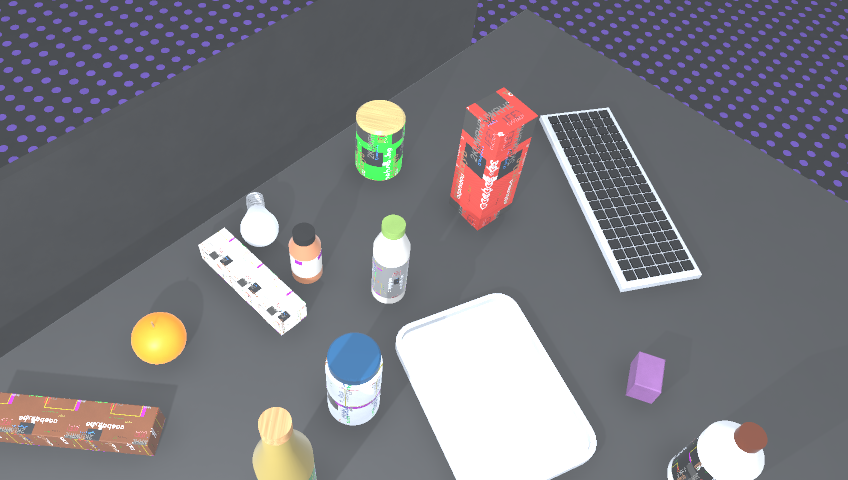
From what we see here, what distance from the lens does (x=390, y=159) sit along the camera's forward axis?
1.059 meters

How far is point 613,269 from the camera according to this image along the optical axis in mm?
1022

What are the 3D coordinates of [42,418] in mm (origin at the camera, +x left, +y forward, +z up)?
(439, 797, -205)

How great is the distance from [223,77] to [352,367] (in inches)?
21.05

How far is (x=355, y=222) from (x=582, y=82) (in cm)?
53.0

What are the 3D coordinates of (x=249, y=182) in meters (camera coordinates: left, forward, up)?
(0.319, 1.266, 0.105)

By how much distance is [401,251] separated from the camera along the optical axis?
34.59 inches

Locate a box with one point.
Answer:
[253, 281]

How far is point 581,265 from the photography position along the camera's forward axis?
1.035 meters

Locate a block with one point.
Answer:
[645,377]

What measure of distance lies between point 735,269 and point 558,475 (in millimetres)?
447

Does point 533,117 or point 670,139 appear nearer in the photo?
point 533,117

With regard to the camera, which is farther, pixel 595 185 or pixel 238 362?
pixel 595 185

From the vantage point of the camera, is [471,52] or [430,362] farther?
[471,52]

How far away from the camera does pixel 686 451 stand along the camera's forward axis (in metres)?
0.817

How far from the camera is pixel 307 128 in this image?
130.1 centimetres

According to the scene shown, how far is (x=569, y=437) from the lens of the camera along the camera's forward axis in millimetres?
874

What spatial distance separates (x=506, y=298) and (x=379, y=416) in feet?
0.803

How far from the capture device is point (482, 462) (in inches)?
33.31
